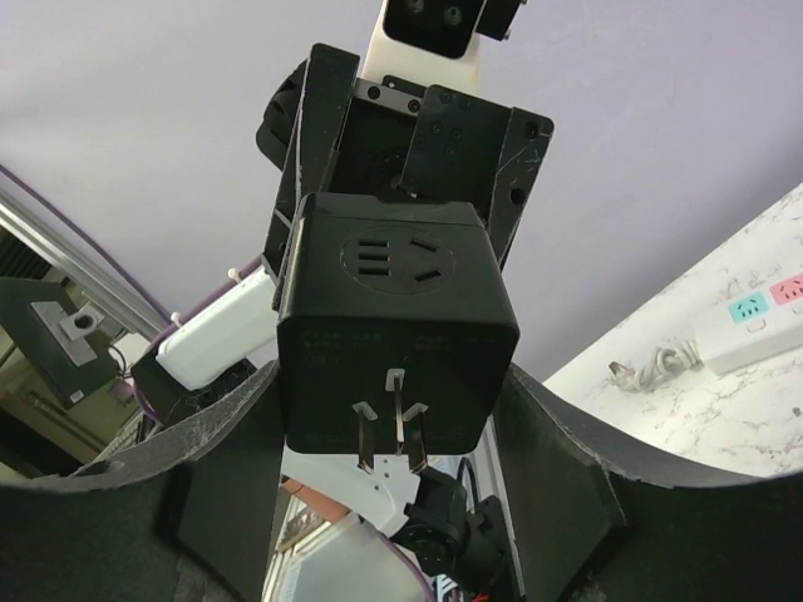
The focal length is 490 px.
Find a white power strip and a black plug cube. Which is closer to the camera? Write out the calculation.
White power strip: at (757, 326), depth ≈ 49.8 cm
Black plug cube: at (394, 287), depth ≈ 12.3 cm
Depths: 12.3 < 49.8
Answer: black plug cube
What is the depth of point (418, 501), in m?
0.512
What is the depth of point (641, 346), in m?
0.652
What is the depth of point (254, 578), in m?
0.107
